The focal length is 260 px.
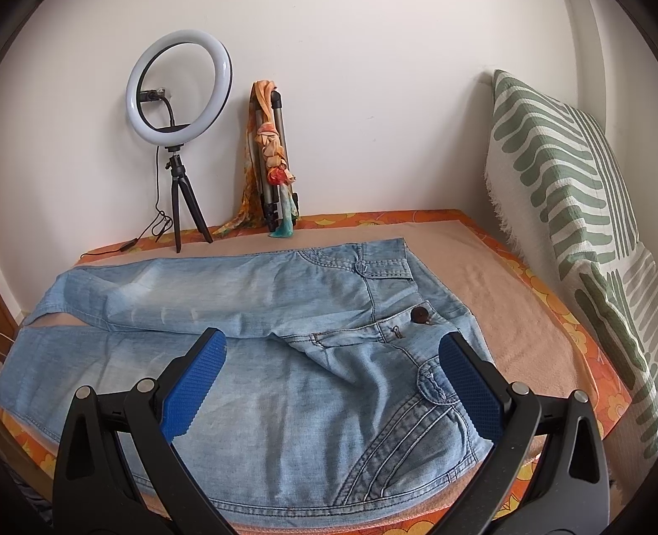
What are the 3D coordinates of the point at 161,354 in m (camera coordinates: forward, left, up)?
(0.267, 0.217, -0.114)

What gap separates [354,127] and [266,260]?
0.349 m

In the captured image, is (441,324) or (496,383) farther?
(441,324)

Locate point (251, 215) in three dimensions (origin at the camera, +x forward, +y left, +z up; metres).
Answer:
(0.572, 0.181, 0.120)

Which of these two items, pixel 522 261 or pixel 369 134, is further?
pixel 369 134

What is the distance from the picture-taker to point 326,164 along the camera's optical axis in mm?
556

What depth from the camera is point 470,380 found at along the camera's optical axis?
2.90 inches

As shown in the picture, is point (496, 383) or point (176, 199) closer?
point (496, 383)

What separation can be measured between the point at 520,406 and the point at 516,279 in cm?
42.4

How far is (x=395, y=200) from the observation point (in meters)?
0.622

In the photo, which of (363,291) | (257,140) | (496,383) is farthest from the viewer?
(257,140)

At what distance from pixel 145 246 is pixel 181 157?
24.6 cm

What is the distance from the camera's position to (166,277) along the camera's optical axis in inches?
16.35

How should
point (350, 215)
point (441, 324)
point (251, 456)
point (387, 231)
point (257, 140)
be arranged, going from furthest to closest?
1. point (350, 215)
2. point (387, 231)
3. point (257, 140)
4. point (441, 324)
5. point (251, 456)

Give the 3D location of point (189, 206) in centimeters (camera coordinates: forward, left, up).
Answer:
(48.7, 30.2, 12.9)

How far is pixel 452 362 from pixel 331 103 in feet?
1.821

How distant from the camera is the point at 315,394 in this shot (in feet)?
0.761

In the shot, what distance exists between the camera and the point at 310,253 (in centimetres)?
45.1

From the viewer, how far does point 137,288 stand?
354 mm

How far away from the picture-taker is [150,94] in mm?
354

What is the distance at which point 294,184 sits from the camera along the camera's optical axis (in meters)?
0.574

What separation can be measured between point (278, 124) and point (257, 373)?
0.445m

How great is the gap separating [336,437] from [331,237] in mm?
390
